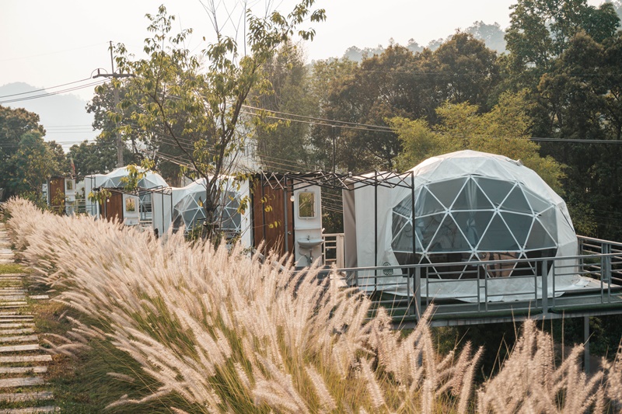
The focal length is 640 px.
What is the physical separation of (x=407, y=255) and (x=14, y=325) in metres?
7.40

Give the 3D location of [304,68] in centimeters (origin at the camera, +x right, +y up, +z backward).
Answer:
(-41, 857, -3959)

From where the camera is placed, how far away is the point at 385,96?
36.2 m

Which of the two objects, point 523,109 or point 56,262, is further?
point 523,109

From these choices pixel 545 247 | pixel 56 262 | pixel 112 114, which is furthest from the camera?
pixel 545 247

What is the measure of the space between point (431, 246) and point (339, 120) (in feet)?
80.8

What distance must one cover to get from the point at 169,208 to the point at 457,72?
62.4 feet

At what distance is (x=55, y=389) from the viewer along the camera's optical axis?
4703mm

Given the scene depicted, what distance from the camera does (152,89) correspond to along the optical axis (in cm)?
1009

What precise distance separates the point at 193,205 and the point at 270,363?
763 inches

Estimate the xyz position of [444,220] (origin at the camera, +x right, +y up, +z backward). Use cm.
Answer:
(254, -25, -1220)

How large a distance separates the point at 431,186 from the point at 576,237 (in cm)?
311

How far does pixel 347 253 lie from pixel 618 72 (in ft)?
66.6

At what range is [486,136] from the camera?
87.8 ft

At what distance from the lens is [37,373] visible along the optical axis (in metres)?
5.20

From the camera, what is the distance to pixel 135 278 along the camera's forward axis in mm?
4625

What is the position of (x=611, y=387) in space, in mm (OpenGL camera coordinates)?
(887, -532, -1888)

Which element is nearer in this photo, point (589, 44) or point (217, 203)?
point (217, 203)

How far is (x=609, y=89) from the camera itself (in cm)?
2927

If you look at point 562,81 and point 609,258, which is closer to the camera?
point 609,258

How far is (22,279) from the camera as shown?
1066 cm

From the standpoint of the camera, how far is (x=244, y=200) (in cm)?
982

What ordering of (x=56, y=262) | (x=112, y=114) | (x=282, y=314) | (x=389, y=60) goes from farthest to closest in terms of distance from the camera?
(x=389, y=60)
(x=112, y=114)
(x=56, y=262)
(x=282, y=314)
